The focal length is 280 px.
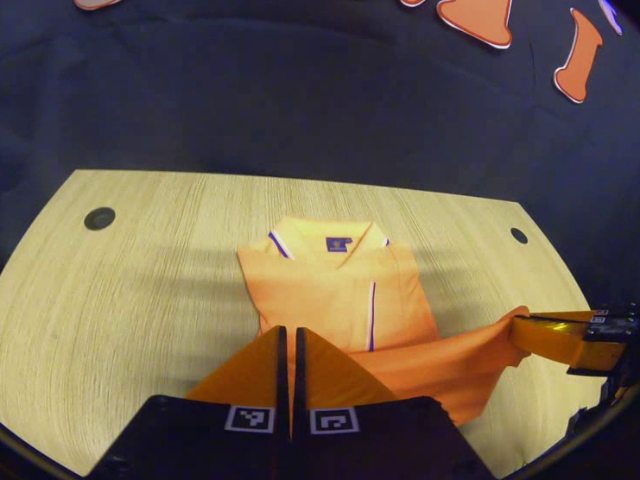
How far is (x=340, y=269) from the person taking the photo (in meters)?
0.37

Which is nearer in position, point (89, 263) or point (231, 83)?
point (89, 263)

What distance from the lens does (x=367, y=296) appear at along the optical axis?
1.144 feet

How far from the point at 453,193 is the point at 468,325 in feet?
1.26

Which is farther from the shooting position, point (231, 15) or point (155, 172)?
point (155, 172)

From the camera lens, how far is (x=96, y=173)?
41.7 cm

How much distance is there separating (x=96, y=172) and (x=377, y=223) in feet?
1.90

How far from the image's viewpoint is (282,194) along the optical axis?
1.564 ft

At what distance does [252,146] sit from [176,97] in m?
0.18

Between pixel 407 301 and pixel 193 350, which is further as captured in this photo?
pixel 407 301

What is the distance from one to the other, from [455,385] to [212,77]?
0.58m

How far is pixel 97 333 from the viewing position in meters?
0.23

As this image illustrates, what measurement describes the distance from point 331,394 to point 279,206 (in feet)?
1.30

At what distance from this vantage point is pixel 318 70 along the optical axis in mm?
346

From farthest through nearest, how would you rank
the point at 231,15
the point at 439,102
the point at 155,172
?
1. the point at 155,172
2. the point at 439,102
3. the point at 231,15

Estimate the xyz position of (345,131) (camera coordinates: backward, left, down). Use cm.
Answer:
(-45.3, -4.8, -21.6)

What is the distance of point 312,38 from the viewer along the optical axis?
11.63 inches

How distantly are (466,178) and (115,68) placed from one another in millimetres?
758

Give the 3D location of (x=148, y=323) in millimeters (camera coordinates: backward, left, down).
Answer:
(-259, 192, 114)

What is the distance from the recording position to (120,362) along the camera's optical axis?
0.21 meters

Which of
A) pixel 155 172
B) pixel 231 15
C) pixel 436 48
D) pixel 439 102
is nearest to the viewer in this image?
pixel 231 15

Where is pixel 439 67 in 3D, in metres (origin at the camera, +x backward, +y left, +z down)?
(-0.329, -0.201, -0.302)

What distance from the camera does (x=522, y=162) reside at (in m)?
0.51
